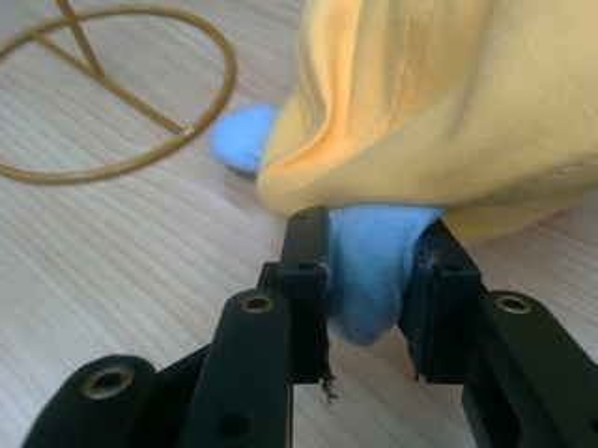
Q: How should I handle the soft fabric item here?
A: Grip it gently but firmly and lift slowly so the fabric doesn't slip or get stretched.
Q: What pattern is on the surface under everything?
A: Light wood grain
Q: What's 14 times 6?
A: 84
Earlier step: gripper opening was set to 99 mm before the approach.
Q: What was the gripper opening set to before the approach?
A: It was set to 99 mm.
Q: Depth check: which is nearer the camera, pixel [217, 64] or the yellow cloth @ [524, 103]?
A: yellow cloth @ [524, 103]
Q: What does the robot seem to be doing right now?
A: It seems to be grasping a soft yellow and blue fabric item by one of its blue parts.
